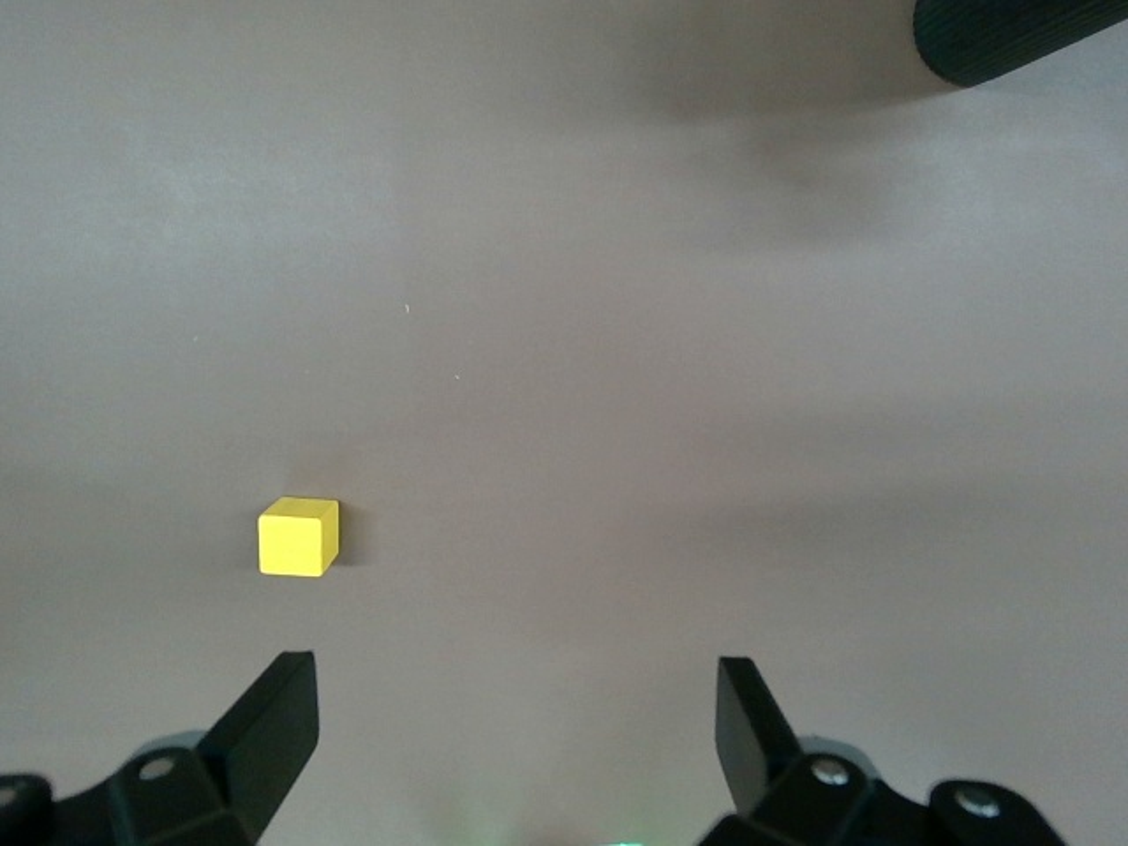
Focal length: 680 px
(1) teleop here, will the yellow cube fit between the pads at 80mm open?
Solution: Yes.
(2) Guess how far the yellow cube is from the lens. Roughly is fine.
Solution: 529mm.
